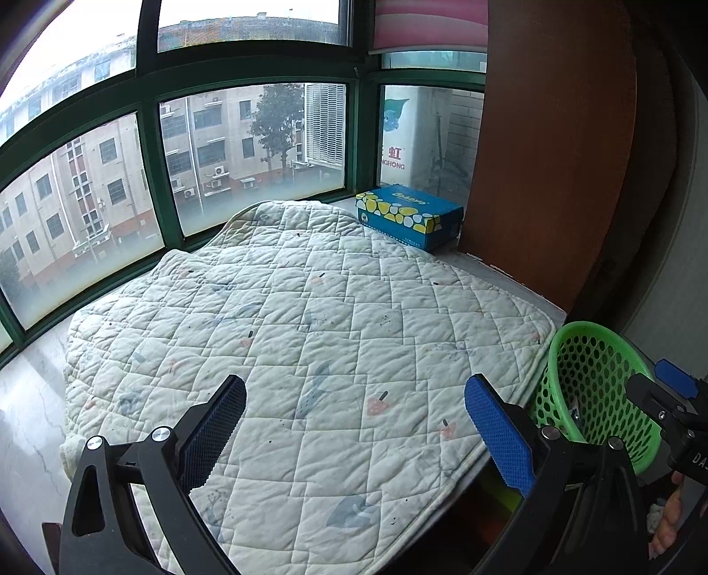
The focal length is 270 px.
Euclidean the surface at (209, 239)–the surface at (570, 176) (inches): 32
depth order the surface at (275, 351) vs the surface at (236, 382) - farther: surface at (275, 351)
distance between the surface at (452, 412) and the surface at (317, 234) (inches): 19
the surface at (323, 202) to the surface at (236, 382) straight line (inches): 32
